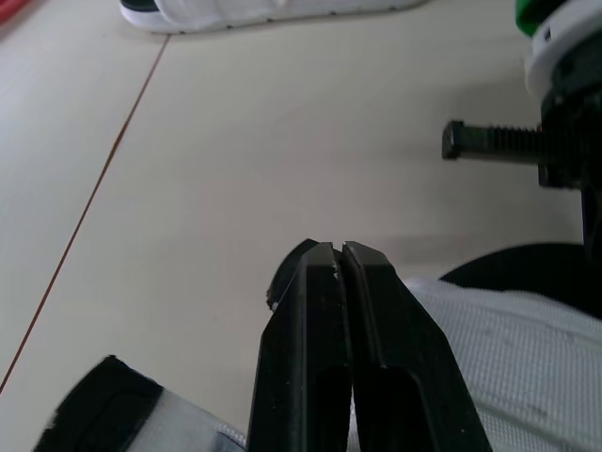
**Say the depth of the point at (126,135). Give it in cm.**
23.5 cm

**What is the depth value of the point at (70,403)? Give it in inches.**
2.7 in

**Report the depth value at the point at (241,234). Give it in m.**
0.183 m

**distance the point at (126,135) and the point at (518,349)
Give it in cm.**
23.7 cm

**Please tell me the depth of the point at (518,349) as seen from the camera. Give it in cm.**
9.0 cm

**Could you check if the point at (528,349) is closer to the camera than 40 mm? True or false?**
False

